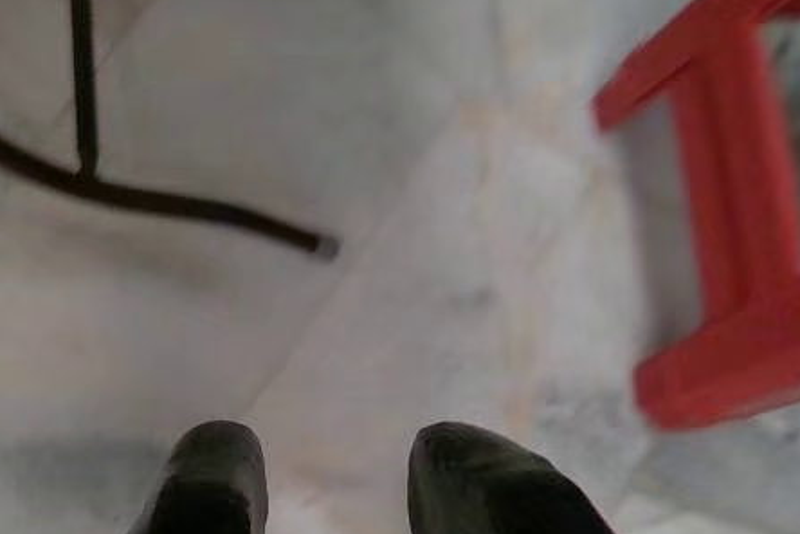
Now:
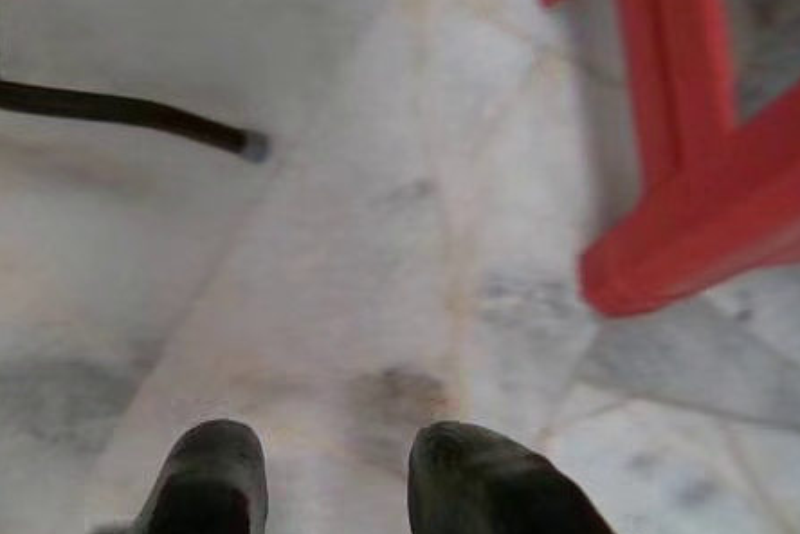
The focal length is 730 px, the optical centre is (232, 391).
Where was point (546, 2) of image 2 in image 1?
[602, 130]
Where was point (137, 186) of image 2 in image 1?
[208, 278]
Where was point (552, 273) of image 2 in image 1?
[607, 384]
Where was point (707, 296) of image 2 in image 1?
[761, 417]
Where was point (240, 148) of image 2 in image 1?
[312, 247]
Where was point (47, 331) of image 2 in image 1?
[113, 412]
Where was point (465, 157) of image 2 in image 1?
[524, 269]
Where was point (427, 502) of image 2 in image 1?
on the gripper
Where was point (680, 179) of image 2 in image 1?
[743, 309]
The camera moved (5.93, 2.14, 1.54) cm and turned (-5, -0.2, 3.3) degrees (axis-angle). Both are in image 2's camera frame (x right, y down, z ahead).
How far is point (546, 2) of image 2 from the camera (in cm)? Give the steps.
Match in image 1: (602, 130)
Lens distortion: small
Corrected for the turn = (602, 130) rotated by (5, 0.2, -3.3) degrees = (601, 33)
Disparity in x = 601 - 546 = 55 px
Pixels from centre = 601 - 232 = 369 px
Depth = (focal length · move right - pixels from centre · move ahead) / disparity = (730 · 5.93 - 369 · 1.54) / 55 = (4328.9 - 568.26) / 55 = 3760.64 / 55 = 68.4 cm
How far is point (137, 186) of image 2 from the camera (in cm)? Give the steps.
Match in image 1: (208, 278)
Lens distortion: small
Corrected for the turn = (208, 278) rotated by (5, 0.2, -3.3) degrees = (202, 213)
Disparity in x = 202 - 137 = 65 px
Pixels from centre = 202 - 232 = -30 px
Depth = (focal length · move right - pixels from centre · move ahead) / disparity = (730 · 5.93 - (-30) · 1.54) / 65 = (4328.9 - (-46.2)) / 65 = 4375.1 / 65 = 67.3 cm
